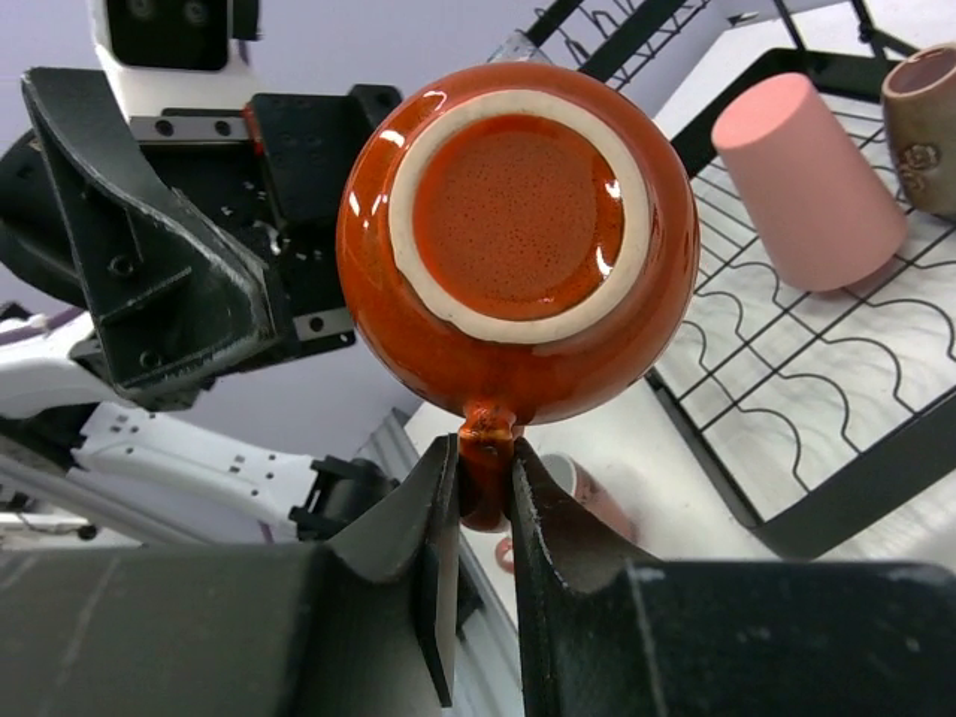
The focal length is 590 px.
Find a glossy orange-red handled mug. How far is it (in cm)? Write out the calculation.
Pixel: (519, 238)
Endpoints: (396, 375), (638, 111)
Size in pixels = √((638 − 396)² + (375 − 111)²) = 358 px
Physical size ≈ 7.4 cm
Depth = focal length × physical size ÷ size in pixels = 590 × 7.4 ÷ 358 = 12.2 cm
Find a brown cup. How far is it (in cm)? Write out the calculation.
Pixel: (920, 85)
Endpoints: (918, 53), (918, 208)
Size in pixels = 208 − 53 = 155 px
Physical size ≈ 9.3 cm
Depth = focal length × physical size ÷ size in pixels = 590 × 9.3 ÷ 155 = 35.4 cm
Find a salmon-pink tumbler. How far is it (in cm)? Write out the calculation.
Pixel: (828, 223)
Endpoints: (741, 94), (863, 277)
Size in pixels = √((863 − 741)² + (277 − 94)²) = 220 px
Physical size ≈ 14.3 cm
Depth = focal length × physical size ÷ size in pixels = 590 × 14.3 ÷ 220 = 38.4 cm
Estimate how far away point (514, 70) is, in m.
0.118
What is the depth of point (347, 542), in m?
0.080
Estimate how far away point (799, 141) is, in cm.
33.7
